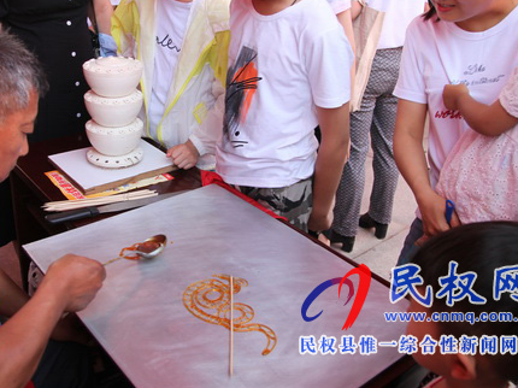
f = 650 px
Question: Camera distance of the wooden skewer at (96, 200)?
Answer: 149 centimetres

Question: Looking at this photo, what's the depth of the metal spoon?
Answer: 125 centimetres

Question: i need the depth for the spot at pixel (505, 289)
Answer: 89 centimetres

Question: Give me the depth of the stacked white bowl at (113, 111).
Answer: 162 centimetres

Question: Given the spot at pixel (288, 187) and the spot at pixel (110, 328), return the one farther from the camera.
Answer: The spot at pixel (288, 187)

Question: Judging from the image, how far is the stacked white bowl at (113, 111) from the spot at pixel (142, 288)?
Answer: 57 centimetres

